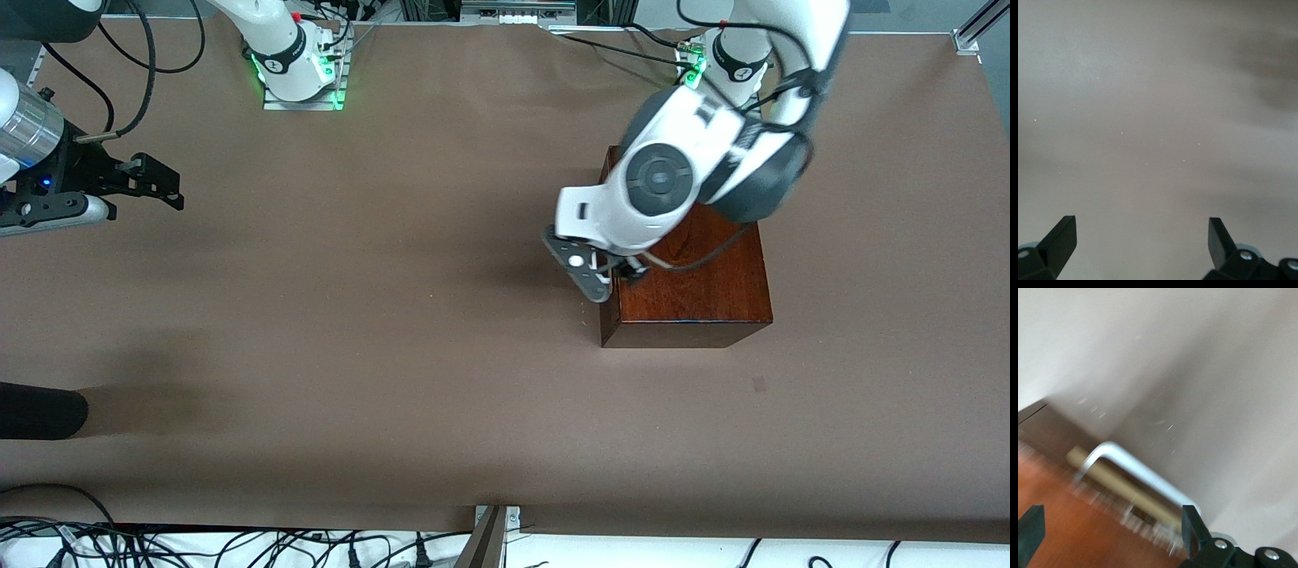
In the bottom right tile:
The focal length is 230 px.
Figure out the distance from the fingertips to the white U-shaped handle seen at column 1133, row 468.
0.108 m
